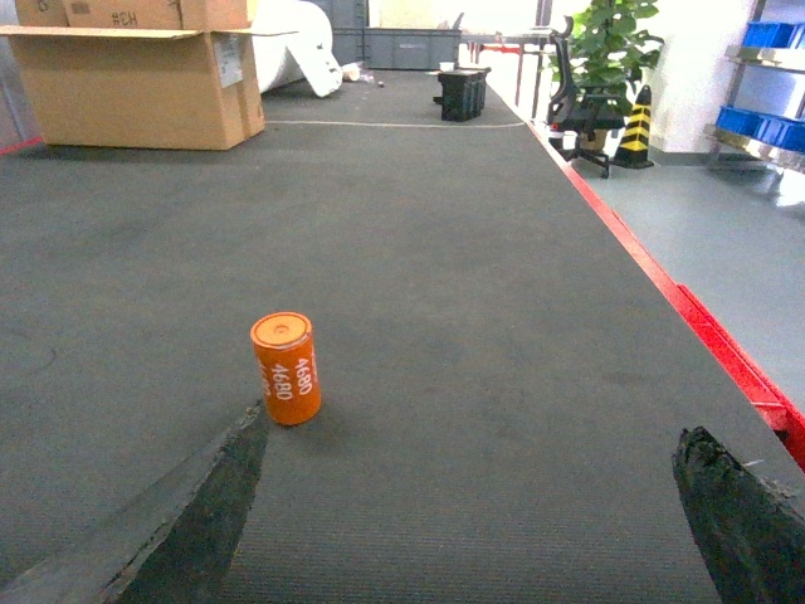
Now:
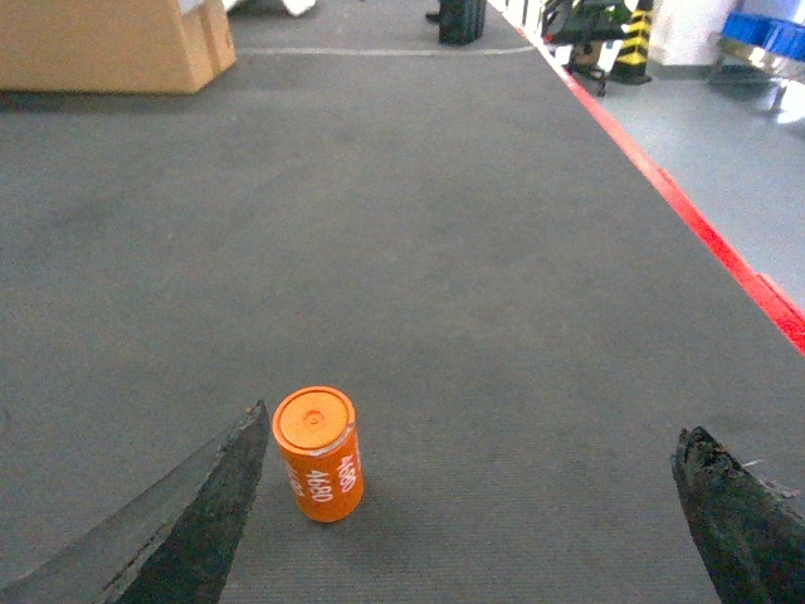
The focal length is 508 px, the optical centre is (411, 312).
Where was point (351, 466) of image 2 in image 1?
[307, 371]
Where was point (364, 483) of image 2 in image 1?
[320, 400]
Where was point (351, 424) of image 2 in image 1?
[308, 333]
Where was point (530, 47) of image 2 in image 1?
[520, 123]
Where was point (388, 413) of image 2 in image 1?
[348, 361]
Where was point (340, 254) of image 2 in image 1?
[329, 261]
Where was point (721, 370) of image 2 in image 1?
[629, 345]
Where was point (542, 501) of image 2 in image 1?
[461, 419]
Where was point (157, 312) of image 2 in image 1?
[176, 293]
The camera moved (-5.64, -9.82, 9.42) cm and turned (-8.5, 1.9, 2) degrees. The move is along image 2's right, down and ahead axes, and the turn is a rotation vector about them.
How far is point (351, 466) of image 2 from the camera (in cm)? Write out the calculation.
Same point in image 1: (307, 371)
Lens distortion: small
Without the rotation = (307, 371) rotated by (8.5, -1.9, -2) degrees = (291, 299)
Disparity in y = 299 − 466 = -167 px
Pixels from centre = 299 − 312 = -13 px
Depth = (focal length × move down − pixels from centre × move ahead) / disparity = (508 × (-9.82) − (-13) × 9.42) / (-167) = (-4988.56 − (-122.46)) / (-167) = -4866.1 / (-167) = 29.1 cm
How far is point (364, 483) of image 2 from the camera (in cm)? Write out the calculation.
Same point in image 1: (320, 400)
Lens distortion: small
Without the rotation = (320, 400) rotated by (8.5, -1.9, -2) degrees = (306, 327)
Disparity in y = 327 − 483 = -156 px
Pixels from centre = 327 − 312 = 15 px
Depth = (focal length × move down − pixels from centre × move ahead) / disparity = (508 × (-9.82) − 15 × 9.42) / (-156) = (-4988.56 − 141.3) / (-156) = -5129.86 / (-156) = 32.9 cm
